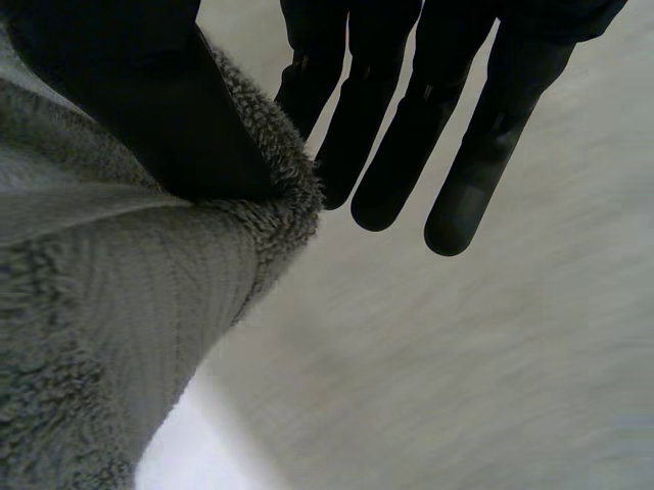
[request] Could you tell me how far apart pixel (333,256) and pixel (430,331) really are? A rough figure will do.
[reply] 0.16 meters
[request] Could you tell me how far apart pixel (596,336) and pixel (409,267) really are? A rough figure will do.
[reply] 0.24 meters
[request] Could you tell me how far apart pixel (456,319) and pixel (533,371) really are? A rough figure will do.
[reply] 0.11 meters
[request] What's the depth of pixel (430,331) in this frame? A rough figure will do.
[reply] 0.51 meters
[request] At what distance from the camera does pixel (533,371) appear? A rough figure will do.
[reply] 0.49 meters
[request] What distance separates pixel (539,123) from the camera? A rough figure will do.
[reply] 0.49 meters
[request] Estimate how far from the lens pixel (409,267) is. A rough figure will do.
[reply] 0.52 meters
[request] So how far away from us is pixel (333,256) in this picture? A rough figure will do.
[reply] 0.53 meters
